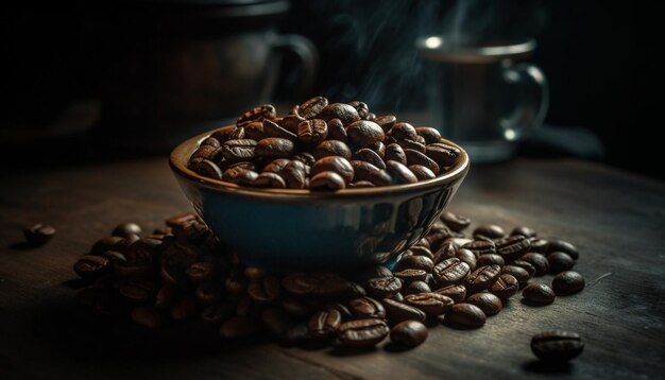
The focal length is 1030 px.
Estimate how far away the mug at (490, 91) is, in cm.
46.6
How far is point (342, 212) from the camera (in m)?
0.29
